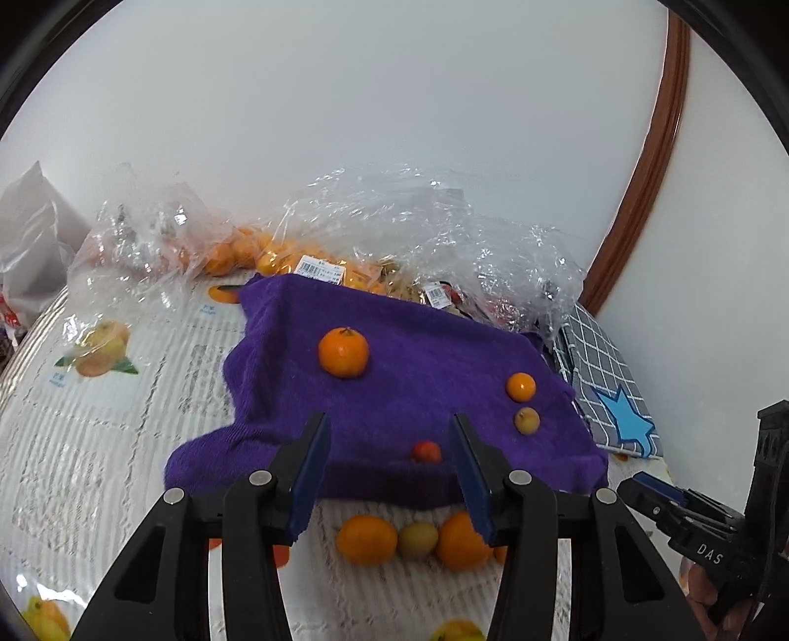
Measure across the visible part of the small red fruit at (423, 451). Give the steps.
True span ≈ 2.1 cm
Endpoints: (411, 450), (441, 453)
Span in the image = sqrt((441 - 411)^2 + (453 - 450)^2) = 30 px
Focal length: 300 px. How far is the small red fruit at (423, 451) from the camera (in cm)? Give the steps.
Distance = focal length * true span / span in the image = 300 * 2.1 / 30 = 21.0 cm
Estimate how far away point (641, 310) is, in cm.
52.5
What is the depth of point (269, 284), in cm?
28.2
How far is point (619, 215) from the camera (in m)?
0.54
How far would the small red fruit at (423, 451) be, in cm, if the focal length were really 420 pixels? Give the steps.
Distance = focal length * true span / span in the image = 420 * 2.1 / 30 = 29.4 cm
